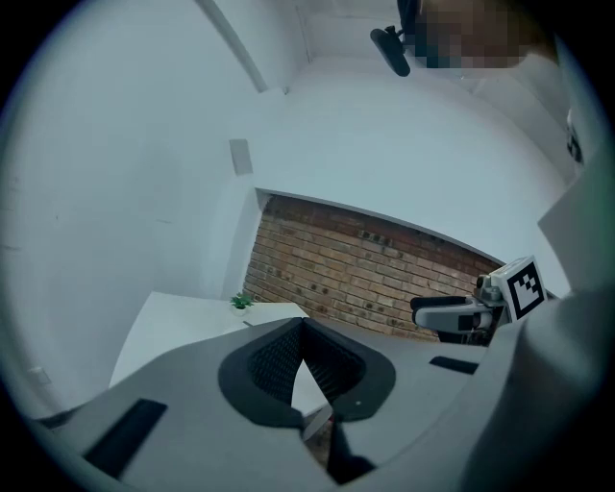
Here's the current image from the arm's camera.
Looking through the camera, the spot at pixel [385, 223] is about 83.0 centimetres away.
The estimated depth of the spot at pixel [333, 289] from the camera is 87.7 centimetres.
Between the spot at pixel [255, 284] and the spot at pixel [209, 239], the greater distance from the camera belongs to the spot at pixel [255, 284].
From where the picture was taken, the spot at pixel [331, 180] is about 78.0 centimetres away.
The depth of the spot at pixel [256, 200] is 96.2 centimetres.
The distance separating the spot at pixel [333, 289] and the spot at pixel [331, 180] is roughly 65.9 centimetres.
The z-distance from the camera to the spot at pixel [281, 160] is 87.0 centimetres.
